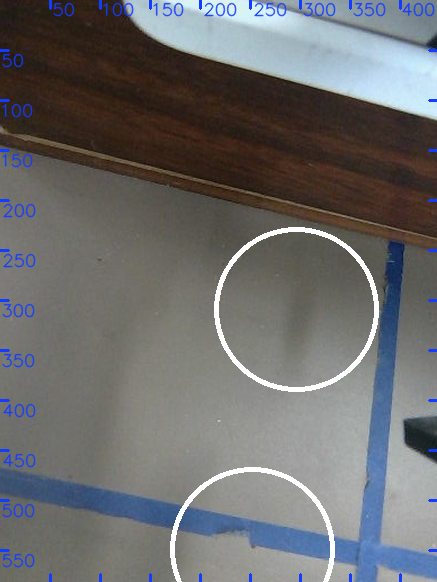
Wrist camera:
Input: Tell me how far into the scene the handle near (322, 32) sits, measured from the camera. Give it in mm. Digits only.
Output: 111
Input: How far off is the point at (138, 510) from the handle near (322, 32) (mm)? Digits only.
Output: 196
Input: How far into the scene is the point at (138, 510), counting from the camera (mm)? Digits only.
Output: 224
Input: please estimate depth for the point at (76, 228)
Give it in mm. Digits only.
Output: 264
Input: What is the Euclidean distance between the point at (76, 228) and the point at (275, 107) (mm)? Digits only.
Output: 117
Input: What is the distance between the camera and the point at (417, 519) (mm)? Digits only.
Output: 240
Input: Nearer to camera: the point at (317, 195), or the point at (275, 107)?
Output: point at (275, 107)
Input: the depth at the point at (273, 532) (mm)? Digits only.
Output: 229
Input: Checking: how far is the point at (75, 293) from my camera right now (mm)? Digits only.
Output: 253
